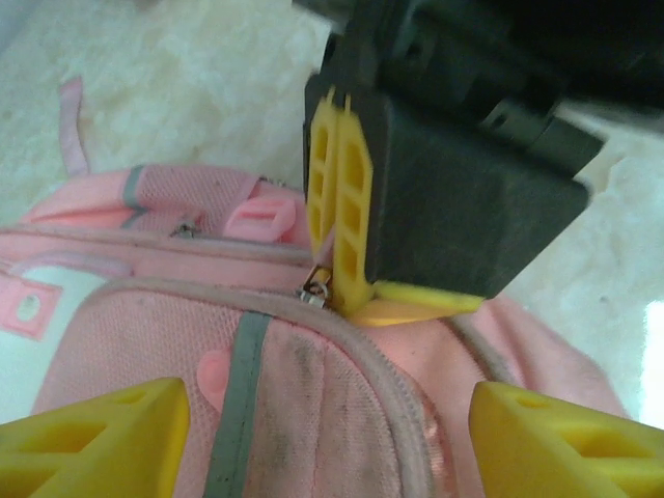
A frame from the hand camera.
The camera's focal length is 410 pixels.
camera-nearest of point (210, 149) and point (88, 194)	point (88, 194)
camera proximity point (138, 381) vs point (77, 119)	point (138, 381)
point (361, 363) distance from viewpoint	97 millimetres
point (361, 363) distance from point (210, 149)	280 millimetres
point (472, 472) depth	113 millimetres
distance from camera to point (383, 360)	99 millimetres
